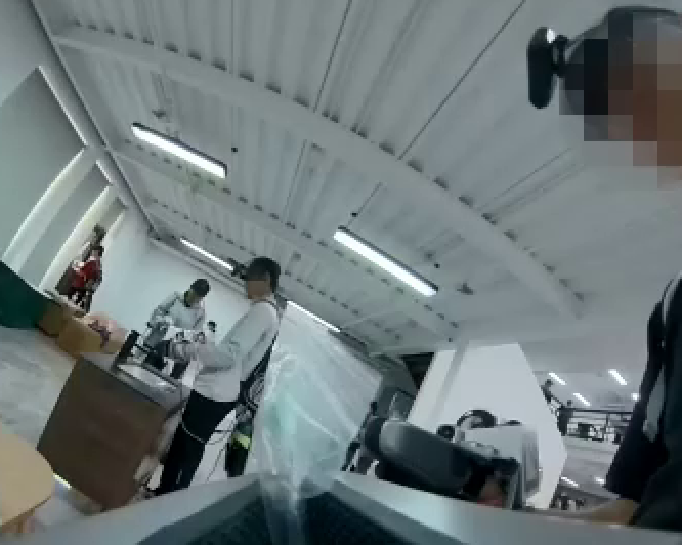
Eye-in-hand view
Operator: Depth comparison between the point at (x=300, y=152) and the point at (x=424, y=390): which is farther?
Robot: That's the point at (x=424, y=390).
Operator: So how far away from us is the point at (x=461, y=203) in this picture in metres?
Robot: Close to 2.48 meters.
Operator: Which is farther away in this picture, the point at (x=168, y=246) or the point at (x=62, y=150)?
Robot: The point at (x=168, y=246), by depth.
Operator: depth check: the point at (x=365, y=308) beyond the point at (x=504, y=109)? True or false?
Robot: True.
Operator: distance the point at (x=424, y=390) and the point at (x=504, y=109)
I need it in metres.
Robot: Estimated: 3.86 meters.
